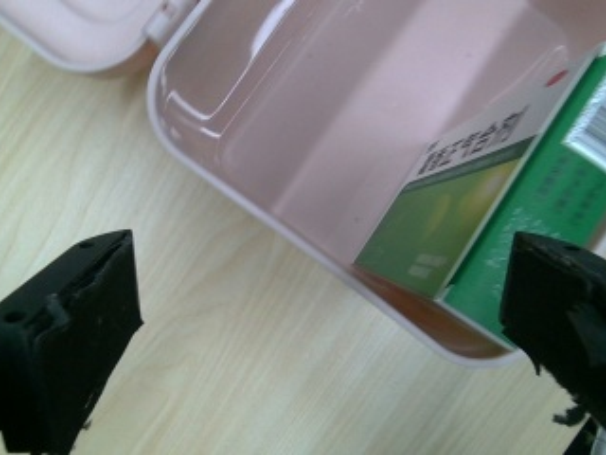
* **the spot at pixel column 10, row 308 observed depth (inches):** 2.3
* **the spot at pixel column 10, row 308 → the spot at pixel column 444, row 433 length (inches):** 11.0
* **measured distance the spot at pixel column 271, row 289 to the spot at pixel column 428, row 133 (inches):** 5.6
